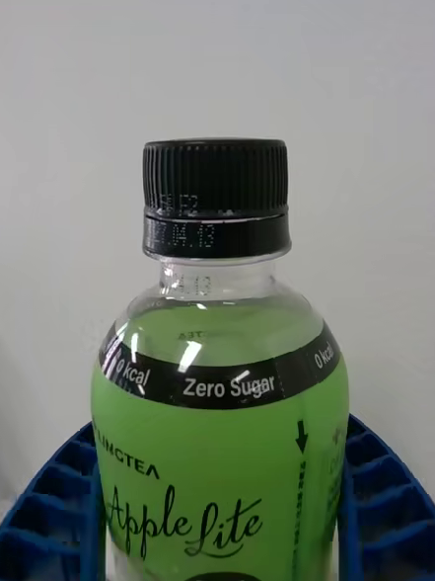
farthest of the surface at (179, 51) and the surface at (76, 273) = the surface at (76, 273)
straight-line distance the surface at (107, 277) to the surface at (179, 51) = 19.6 centimeters
the surface at (109, 159) depth value = 32.9 centimeters
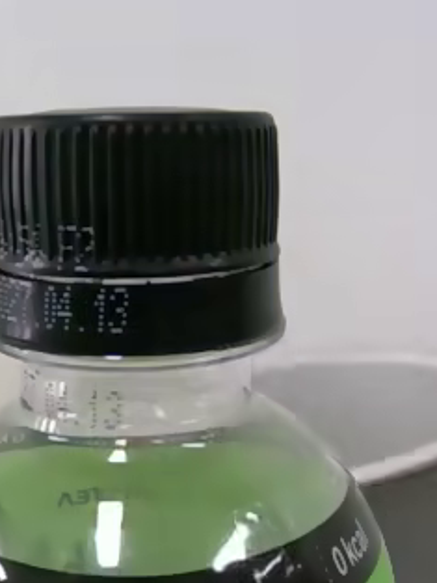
straight-line distance the surface at (380, 90) to the surface at (400, 23) = 3.1 centimeters
the surface at (343, 198) depth value = 39.5 centimeters
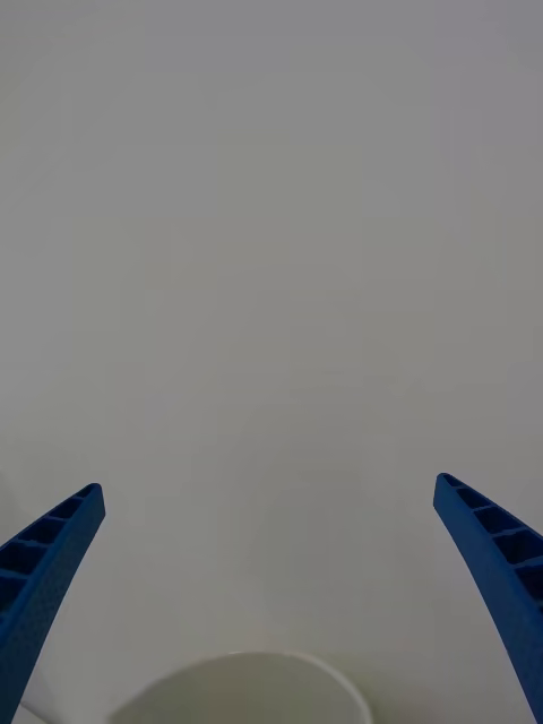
straight-line distance the surface at (196, 427) to the surface at (235, 37) = 33.2 centimeters
the surface at (178, 122) depth value = 39.2 centimeters
